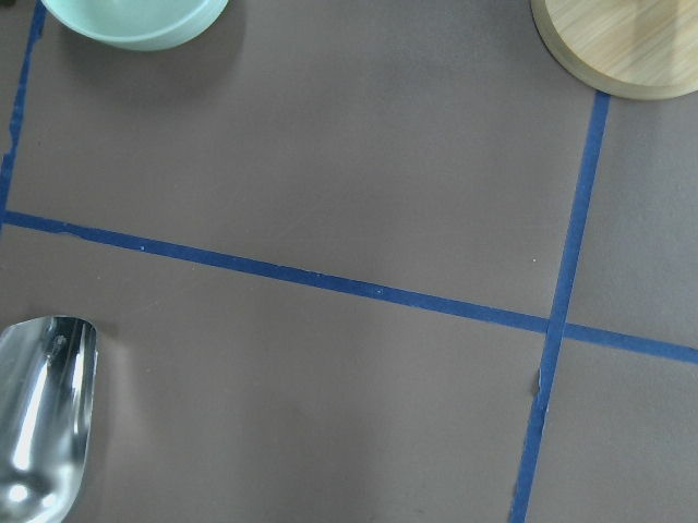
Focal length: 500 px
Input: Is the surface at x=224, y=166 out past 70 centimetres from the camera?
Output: no
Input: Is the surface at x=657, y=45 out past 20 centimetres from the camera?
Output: yes
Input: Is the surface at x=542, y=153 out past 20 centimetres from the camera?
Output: yes
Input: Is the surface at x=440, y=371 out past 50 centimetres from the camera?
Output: no
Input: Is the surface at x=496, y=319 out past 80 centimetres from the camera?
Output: no
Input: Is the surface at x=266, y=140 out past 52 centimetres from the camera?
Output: no
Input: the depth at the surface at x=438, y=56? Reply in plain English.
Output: 34.2 centimetres, roughly.
